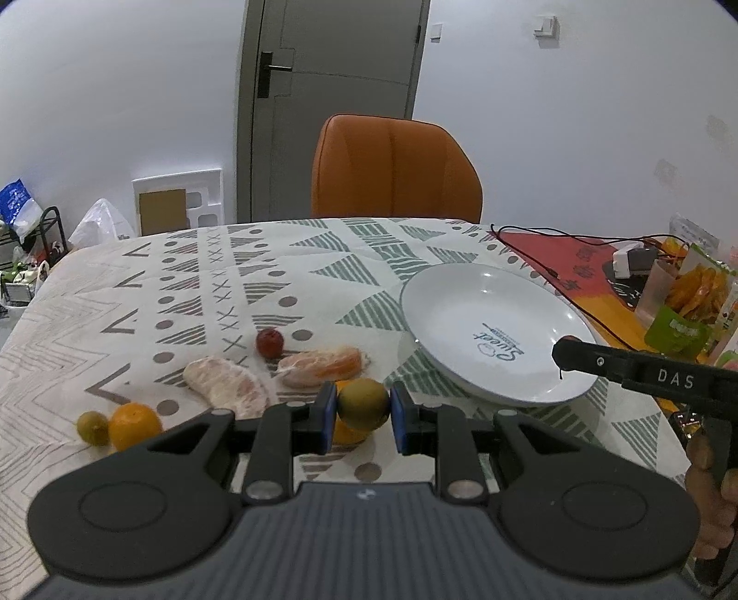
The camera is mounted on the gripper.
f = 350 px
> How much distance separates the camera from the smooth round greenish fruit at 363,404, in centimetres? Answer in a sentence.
From the lens, the smooth round greenish fruit at 363,404 is about 12.8 centimetres away.
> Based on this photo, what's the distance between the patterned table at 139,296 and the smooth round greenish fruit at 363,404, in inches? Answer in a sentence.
The Euclidean distance from the patterned table at 139,296 to the smooth round greenish fruit at 363,404 measures 12.2 inches.
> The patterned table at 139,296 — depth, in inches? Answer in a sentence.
The distance from the camera to the patterned table at 139,296 is 12.3 inches.
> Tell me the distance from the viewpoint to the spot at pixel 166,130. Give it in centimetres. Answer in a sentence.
The range from the camera to the spot at pixel 166,130 is 122.3 centimetres.
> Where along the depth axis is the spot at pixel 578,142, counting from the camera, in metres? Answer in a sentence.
Measured from the camera, the spot at pixel 578,142 is 0.793 metres away.
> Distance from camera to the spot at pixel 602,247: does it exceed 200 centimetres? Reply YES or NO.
NO.
